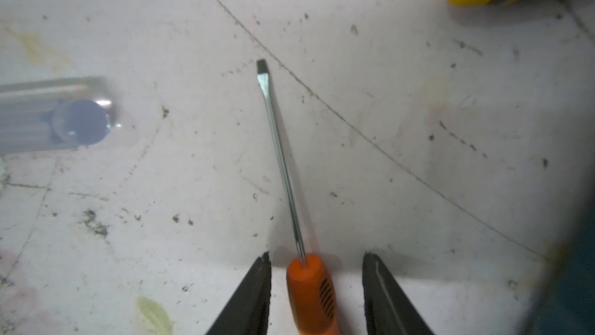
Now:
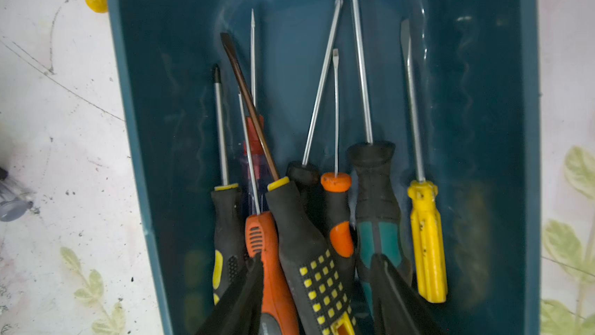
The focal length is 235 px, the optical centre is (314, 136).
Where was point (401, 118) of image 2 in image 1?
out of view
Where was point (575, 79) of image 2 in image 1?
out of view
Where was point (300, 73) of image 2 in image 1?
out of view
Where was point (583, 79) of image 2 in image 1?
out of view
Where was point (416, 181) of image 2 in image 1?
out of view
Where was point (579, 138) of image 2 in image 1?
out of view
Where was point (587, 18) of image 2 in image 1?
out of view
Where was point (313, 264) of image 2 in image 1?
moved
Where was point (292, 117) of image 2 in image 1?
out of view
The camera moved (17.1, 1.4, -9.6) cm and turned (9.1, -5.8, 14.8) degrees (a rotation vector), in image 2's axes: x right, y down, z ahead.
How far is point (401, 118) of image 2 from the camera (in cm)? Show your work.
Match in image 1: out of view, so can't triangulate
Estimated depth ~ 15.2 cm
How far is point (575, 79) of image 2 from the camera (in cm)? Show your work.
Match in image 1: out of view, so can't triangulate
Estimated depth ~ 14.1 cm
